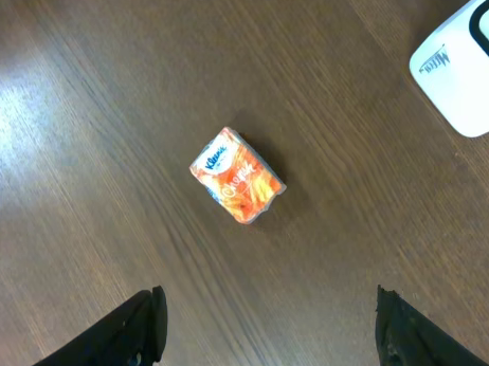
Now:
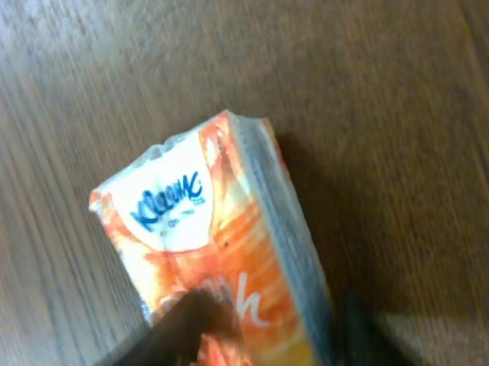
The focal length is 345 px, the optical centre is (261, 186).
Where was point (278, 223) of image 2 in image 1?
[249, 153]
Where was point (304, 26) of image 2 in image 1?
[241, 105]
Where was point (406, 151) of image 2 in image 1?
[279, 131]
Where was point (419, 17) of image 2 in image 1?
[271, 96]
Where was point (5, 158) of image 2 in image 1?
[138, 175]
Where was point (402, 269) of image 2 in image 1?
[289, 164]
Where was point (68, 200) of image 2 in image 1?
[169, 182]
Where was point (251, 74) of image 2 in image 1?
[228, 121]
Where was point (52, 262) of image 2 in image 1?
[166, 210]
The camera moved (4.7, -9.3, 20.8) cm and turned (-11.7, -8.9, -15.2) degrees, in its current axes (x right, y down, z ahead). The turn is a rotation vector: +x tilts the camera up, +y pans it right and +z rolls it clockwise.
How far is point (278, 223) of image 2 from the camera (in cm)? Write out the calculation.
Same point in image 1: (249, 153)
Lens distortion: small
Corrected for the turn = (249, 153) rotated by (11.7, 8.9, 15.2) degrees = (322, 85)
Disparity in y = 85 - 223 = -138 px
Pixels from centre = 85 - 186 = -101 px
Depth = (focal length · move down - pixels from centre · move ahead) / disparity = (345 · (-9.3) - (-101) · 20.8) / (-138) = (-3208.5 - (-2100.8)) / (-138) = -1107.7 / (-138) = 8.0 cm
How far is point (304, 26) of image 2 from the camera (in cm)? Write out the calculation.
Same point in image 1: (241, 105)
Lens distortion: small
Corrected for the turn = (241, 105) rotated by (11.7, 8.9, 15.2) degrees = (328, 30)
Disparity in x = 328 - 304 = 24 px
Pixels from centre = 328 - 261 = 67 px
Depth = (focal length · move right - pixels from centre · move ahead) / disparity = (345 · 4.7 - 67 · 20.8) / 24 = (1621.5 - 1393.6) / 24 = 227.9 / 24 = 9.5 cm
